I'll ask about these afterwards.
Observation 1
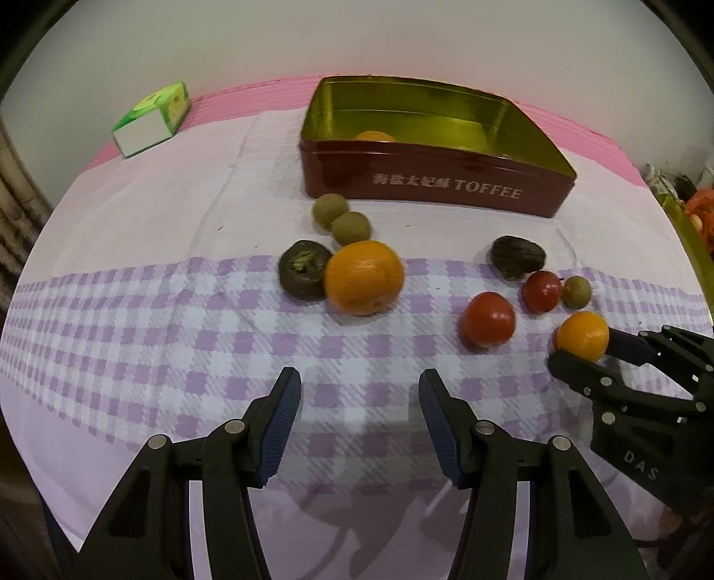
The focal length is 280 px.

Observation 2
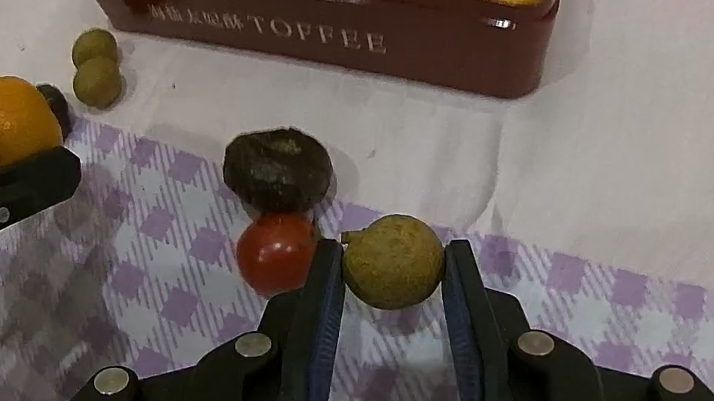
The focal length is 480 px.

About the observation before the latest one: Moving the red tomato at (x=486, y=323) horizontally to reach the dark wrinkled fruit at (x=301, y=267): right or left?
left
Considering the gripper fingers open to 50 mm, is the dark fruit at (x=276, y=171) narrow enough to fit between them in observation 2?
yes
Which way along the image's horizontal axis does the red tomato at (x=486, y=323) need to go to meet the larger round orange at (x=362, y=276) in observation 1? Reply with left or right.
left
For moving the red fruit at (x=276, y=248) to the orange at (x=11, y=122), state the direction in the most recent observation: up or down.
up
